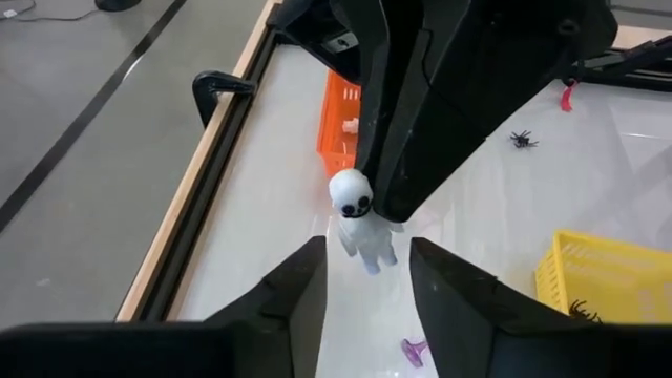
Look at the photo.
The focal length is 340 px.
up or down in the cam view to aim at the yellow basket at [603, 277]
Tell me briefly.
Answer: Down, in the camera frame.
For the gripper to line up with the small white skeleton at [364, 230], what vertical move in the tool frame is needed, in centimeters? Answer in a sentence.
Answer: Jog 1.1 cm up.
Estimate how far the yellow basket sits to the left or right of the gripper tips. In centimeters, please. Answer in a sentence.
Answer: It's 24.0 cm to the right.
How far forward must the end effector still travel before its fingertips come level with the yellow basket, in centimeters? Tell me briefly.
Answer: Roughly 17.6 cm.
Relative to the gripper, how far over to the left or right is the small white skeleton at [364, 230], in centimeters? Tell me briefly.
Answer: Just about 0.3 cm to the left.
